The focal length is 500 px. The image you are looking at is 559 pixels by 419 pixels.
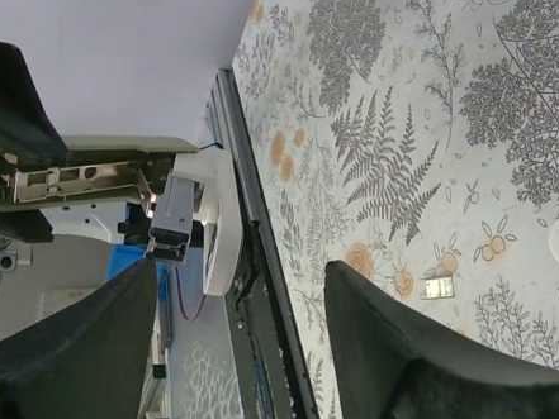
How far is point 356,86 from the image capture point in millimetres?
418

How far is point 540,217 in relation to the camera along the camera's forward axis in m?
0.251

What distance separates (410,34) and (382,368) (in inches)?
12.79

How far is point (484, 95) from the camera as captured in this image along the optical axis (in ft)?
0.952

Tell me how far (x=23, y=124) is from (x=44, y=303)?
2.521 meters

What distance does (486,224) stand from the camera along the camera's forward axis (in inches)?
11.04

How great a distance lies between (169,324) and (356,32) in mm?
723

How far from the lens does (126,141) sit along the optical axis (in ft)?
0.723

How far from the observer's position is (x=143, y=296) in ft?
0.385

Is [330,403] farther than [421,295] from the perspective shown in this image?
Yes

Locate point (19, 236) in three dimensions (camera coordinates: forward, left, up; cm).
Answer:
(18.8, 10.3, -1.1)

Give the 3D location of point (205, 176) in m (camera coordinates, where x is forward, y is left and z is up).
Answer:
(0.214, 0.032, 0.014)

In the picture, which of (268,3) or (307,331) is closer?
(307,331)

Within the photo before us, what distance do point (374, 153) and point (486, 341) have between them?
165 mm

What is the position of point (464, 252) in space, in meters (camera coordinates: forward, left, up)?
(0.293, -0.106, -0.025)

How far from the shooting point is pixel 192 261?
0.865 m

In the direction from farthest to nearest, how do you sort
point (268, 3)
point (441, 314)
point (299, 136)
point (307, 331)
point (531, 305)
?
point (268, 3)
point (299, 136)
point (307, 331)
point (441, 314)
point (531, 305)

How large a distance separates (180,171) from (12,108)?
0.243 feet

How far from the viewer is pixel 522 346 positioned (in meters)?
0.253

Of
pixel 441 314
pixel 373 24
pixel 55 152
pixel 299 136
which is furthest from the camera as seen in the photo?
pixel 299 136

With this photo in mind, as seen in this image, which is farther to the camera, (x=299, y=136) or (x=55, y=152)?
(x=299, y=136)

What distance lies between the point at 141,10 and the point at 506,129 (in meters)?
0.611

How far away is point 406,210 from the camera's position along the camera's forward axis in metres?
0.345
